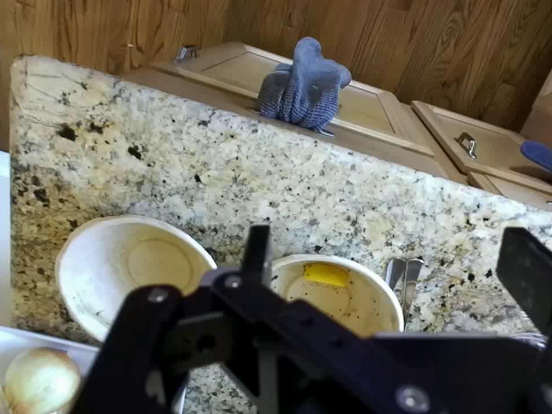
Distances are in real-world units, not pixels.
The segment joining point (153, 331) and point (509, 288) has a length of 12.3 centimeters.
Point (167, 126) sits 49.0 centimeters from the camera.
Of the two, point (331, 209) and point (347, 330), the farther is point (331, 209).
